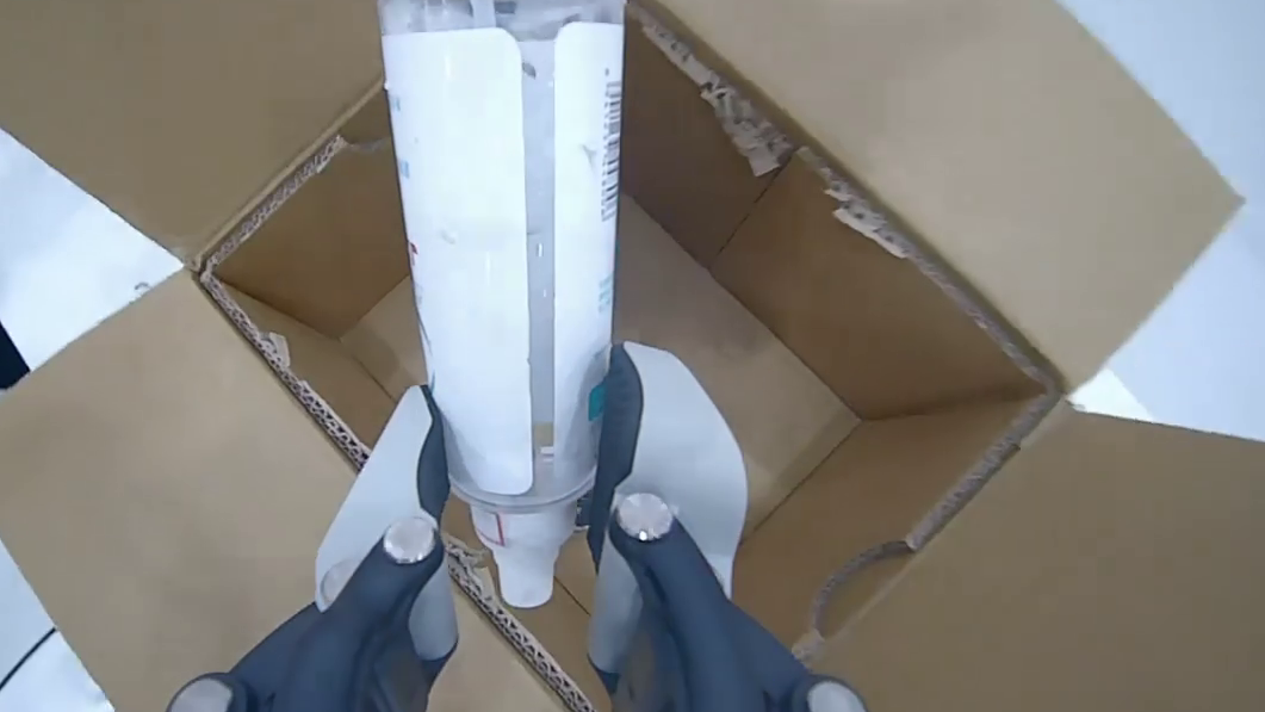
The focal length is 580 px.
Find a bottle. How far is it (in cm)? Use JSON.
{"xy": [502, 236], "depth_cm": 9.1}
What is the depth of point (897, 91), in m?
0.245
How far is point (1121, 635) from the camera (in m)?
0.143
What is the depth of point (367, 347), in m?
0.401
